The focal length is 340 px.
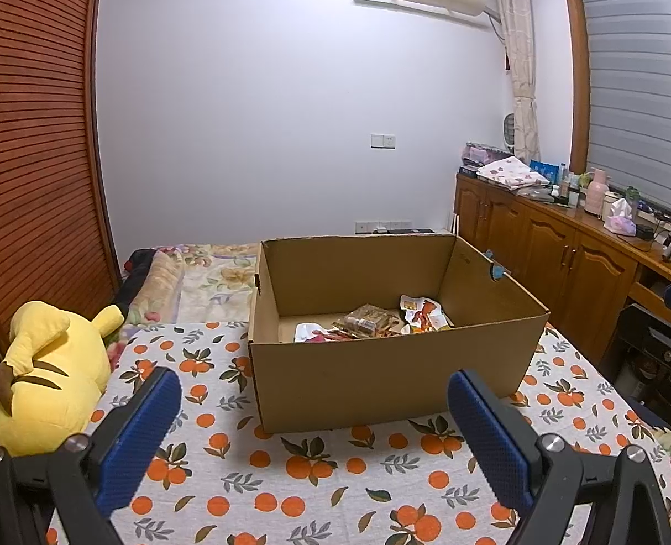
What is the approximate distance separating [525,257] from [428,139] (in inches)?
41.24

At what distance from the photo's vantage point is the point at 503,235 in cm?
187.2

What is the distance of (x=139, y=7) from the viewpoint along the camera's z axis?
1383 millimetres

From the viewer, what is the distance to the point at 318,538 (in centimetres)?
21.4

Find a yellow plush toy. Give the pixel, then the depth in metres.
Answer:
(46, 377), 0.393 metres

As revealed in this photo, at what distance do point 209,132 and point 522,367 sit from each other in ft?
6.809

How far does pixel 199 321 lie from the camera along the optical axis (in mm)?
947

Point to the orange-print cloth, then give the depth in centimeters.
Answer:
(296, 514), 23.4 centimeters

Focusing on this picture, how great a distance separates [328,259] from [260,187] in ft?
5.782

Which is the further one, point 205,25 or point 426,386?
point 205,25

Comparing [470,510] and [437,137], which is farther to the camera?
[437,137]

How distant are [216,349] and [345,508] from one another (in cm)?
27.7

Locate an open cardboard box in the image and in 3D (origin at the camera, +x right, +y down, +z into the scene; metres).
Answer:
(389,377), at (0.050, 0.096, 0.299)

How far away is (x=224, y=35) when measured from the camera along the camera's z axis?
162.2 cm

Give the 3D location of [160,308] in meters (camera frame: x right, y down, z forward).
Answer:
(-0.504, 0.103, 0.887)

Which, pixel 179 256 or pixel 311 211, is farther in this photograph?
pixel 311 211

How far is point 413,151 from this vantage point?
2.195 metres

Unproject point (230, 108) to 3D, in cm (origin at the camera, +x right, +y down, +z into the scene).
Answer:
(-63.2, -101.2, 184.6)

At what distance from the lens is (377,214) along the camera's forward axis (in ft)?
7.729

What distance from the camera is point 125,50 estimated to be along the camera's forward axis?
4.909 feet
